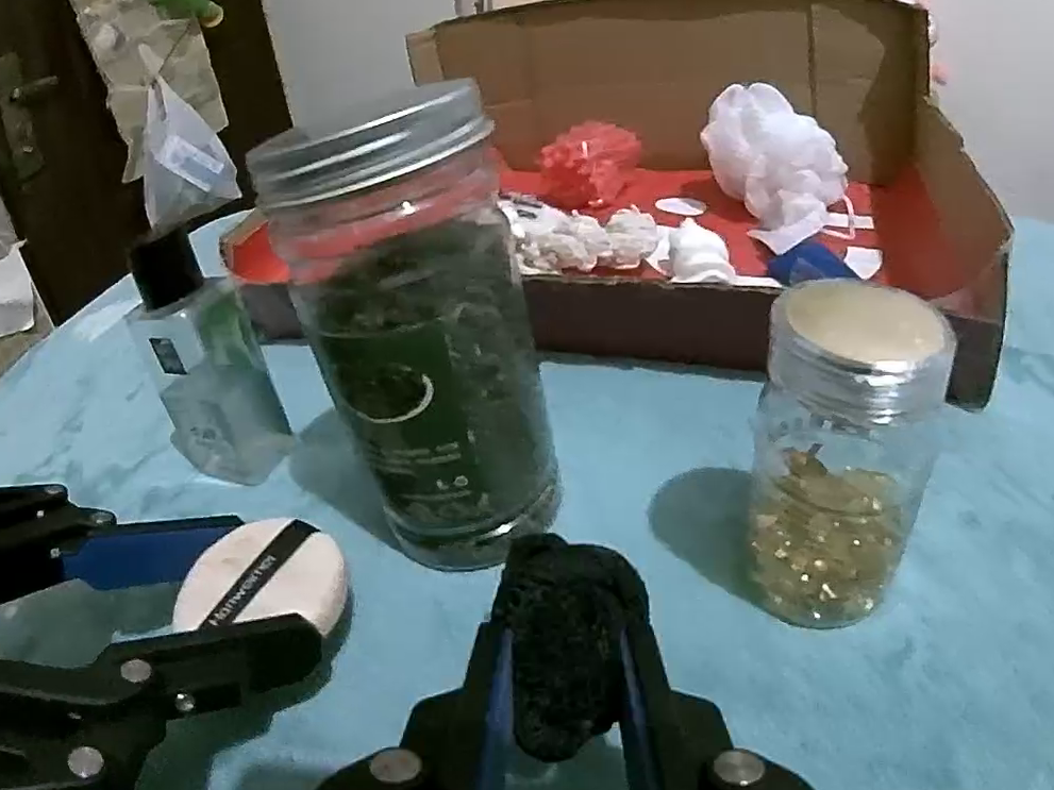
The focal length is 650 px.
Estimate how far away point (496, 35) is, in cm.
40.3
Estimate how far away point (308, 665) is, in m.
0.146
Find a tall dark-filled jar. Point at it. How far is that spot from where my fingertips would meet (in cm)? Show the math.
Where the fingertips would meet: pixel (568, 658), depth: about 12.9 cm
Tall dark-filled jar: pixel (391, 242), depth: about 12.6 cm
Ahead = object depth - fingertip depth = 12.6 - 12.9 = -0.3 cm
Right of the fingertips: about -3.7 cm
Down from the fingertips: about -8.6 cm
Total distance = sqrt(ahead^2 + right^2 + down^2) = sqrt((-0.3)^2 + (-3.7)^2 + (-8.6)^2) = 9.4 cm
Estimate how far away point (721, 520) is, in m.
0.192
